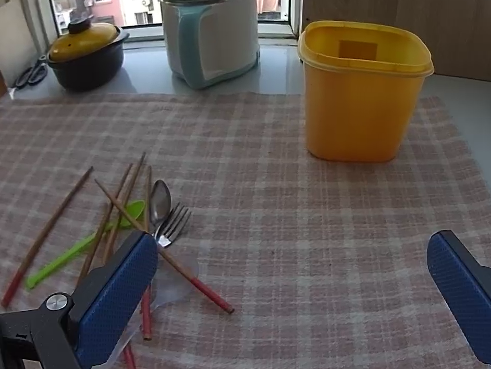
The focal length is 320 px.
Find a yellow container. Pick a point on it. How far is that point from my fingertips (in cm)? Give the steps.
Where the fingertips would meet: pixel (296, 228), depth: about 12.9 cm
Yellow container: pixel (364, 71), depth: about 29.7 cm
Forward = object depth - fingertip depth = 29.7 - 12.9 = 16.8 cm
Right of the fingertips: about 6.7 cm
Down from the fingertips: about -10.2 cm
Total distance = sqrt(forward^2 + right^2 + down^2) = sqrt(16.8^2 + 6.7^2 + (-10.2)^2) = 20.8 cm
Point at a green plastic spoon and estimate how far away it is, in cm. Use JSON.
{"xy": [135, 207], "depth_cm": 31.8}
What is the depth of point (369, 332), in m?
0.234
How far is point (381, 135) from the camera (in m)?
0.361
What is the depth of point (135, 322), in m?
0.228
